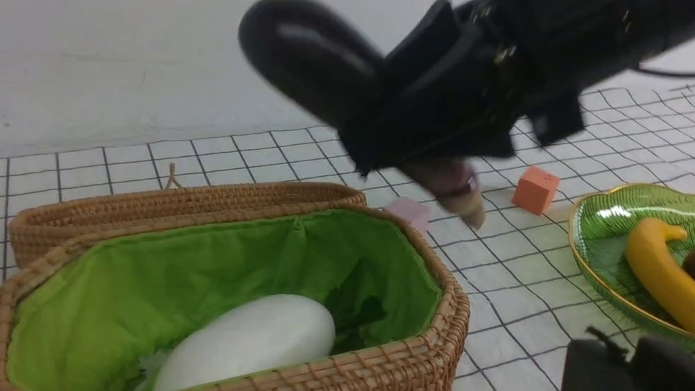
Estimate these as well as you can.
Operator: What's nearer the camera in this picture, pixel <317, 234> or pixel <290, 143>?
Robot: Going with pixel <317, 234>.
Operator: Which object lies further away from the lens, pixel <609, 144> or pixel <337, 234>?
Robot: Pixel <609, 144> sits farther back.
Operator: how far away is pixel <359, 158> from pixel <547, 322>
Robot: Straight line: 12.5 in.
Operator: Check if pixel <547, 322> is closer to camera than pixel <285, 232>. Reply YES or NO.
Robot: NO
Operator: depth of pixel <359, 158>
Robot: Roughly 12.6 in.
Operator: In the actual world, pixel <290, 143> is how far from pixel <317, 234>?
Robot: roughly 14.4 in
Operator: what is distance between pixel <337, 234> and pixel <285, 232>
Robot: Around 1.5 in.
